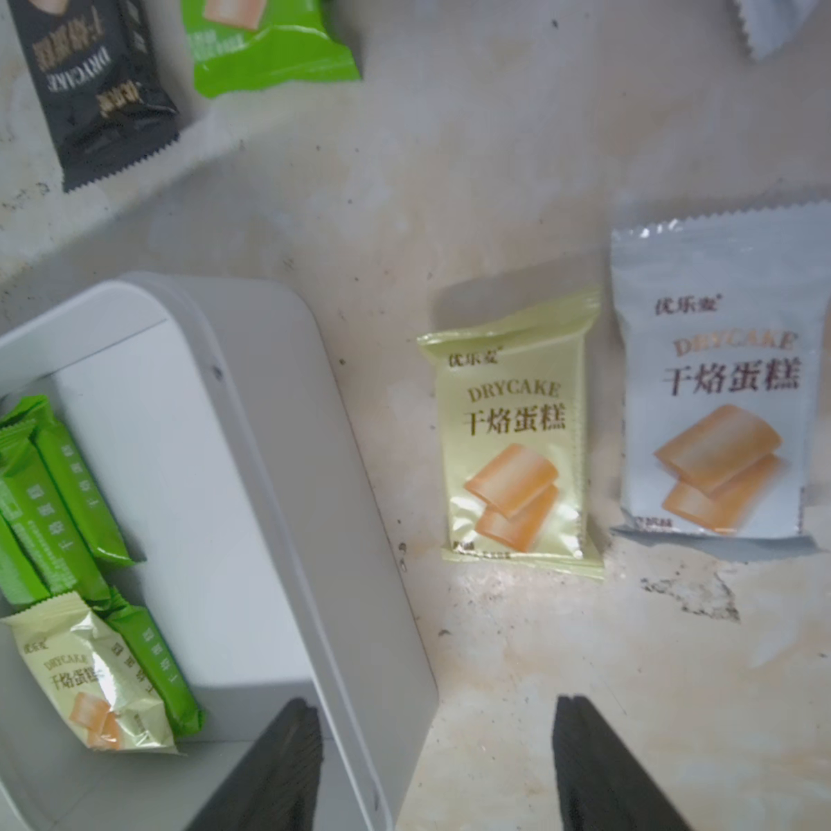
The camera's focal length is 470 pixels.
The lateral and vertical move bringing the gripper in line with the white storage box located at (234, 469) is 5 cm to the left and 3 cm up.
Laterally, the pale yellow packet located at (86, 670) lies away from the gripper tips by 15 cm to the left.
The straight-line distance between the gripper tips and the white packet located at (728, 281) is 12 cm.
In the pointing direction, the distance still to close between the jaws and the white storage box is 4 cm.
